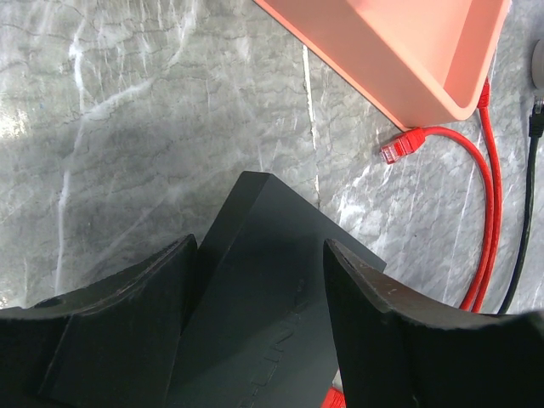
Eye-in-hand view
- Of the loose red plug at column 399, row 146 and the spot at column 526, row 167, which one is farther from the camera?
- the spot at column 526, row 167
